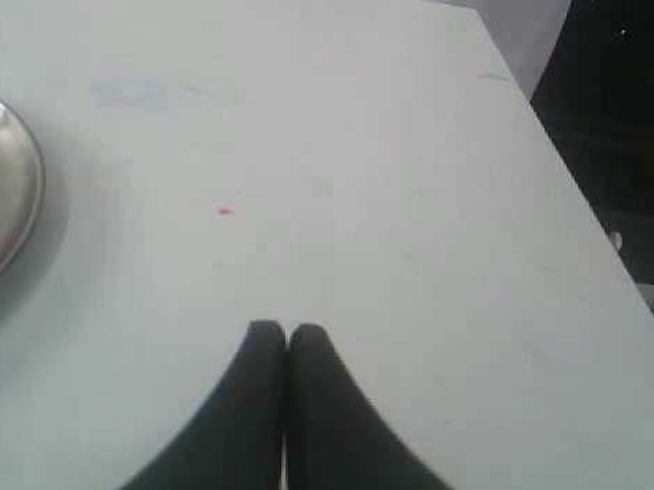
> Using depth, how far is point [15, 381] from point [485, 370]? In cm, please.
21.7 cm
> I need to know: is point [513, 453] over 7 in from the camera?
yes
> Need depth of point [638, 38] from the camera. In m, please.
2.027 m
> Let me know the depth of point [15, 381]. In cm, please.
28.8 cm
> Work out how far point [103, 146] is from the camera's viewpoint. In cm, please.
42.0 cm
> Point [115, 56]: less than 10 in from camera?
no
